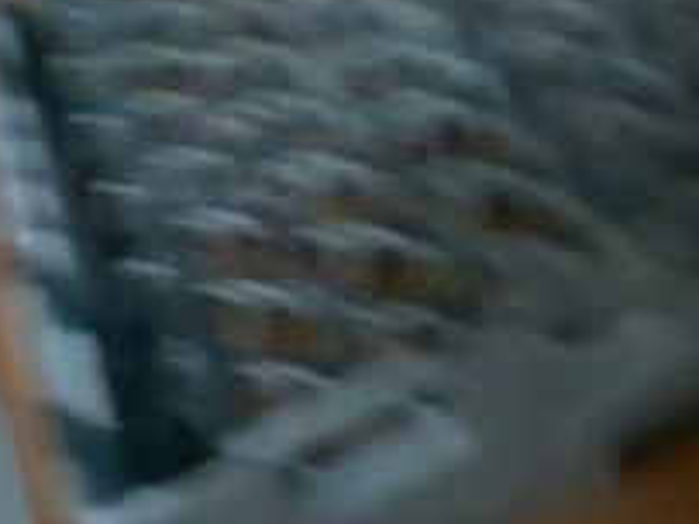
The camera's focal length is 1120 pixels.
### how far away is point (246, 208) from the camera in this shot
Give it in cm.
Roughly 55.5 cm

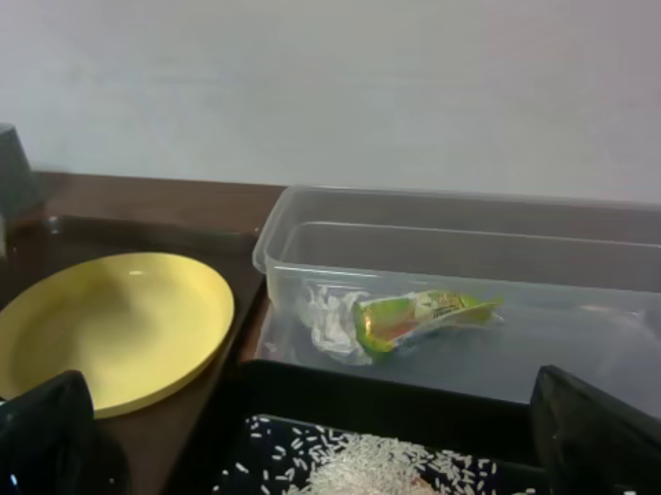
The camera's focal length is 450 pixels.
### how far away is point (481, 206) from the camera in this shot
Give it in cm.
Roughly 36.1 cm

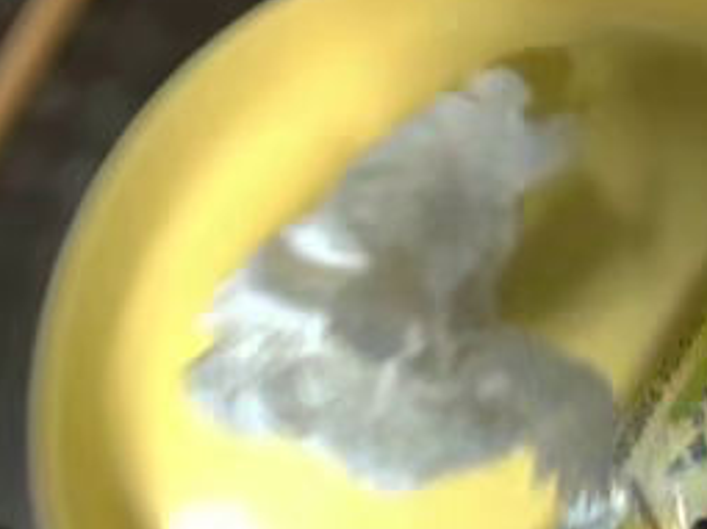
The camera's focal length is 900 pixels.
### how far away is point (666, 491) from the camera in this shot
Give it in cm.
Roughly 16.8 cm

